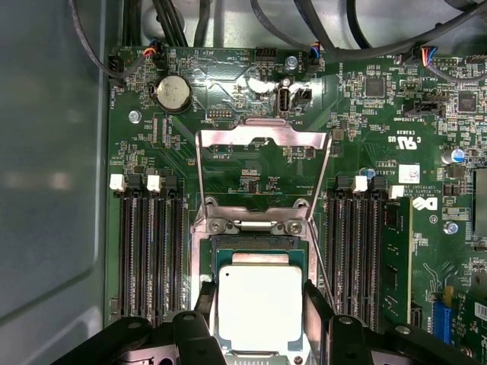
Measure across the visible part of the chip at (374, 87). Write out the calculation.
Real span ≈ 1.2 cm
Edges: (365, 87), (384, 87)
Span in pixels = 384 - 365 = 19 px
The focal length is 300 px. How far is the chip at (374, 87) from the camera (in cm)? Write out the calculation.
Distance from the camera = focal length · real span / span in pixels = 300 · 1.2 / 19 = 18.9 cm
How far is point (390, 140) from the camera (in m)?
0.18
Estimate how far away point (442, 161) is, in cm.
18.4
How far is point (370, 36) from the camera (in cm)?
19.6
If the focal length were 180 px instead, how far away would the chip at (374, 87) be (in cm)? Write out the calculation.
Distance from the camera = focal length · real span / span in pixels = 180 · 1.2 / 19 = 11.4 cm
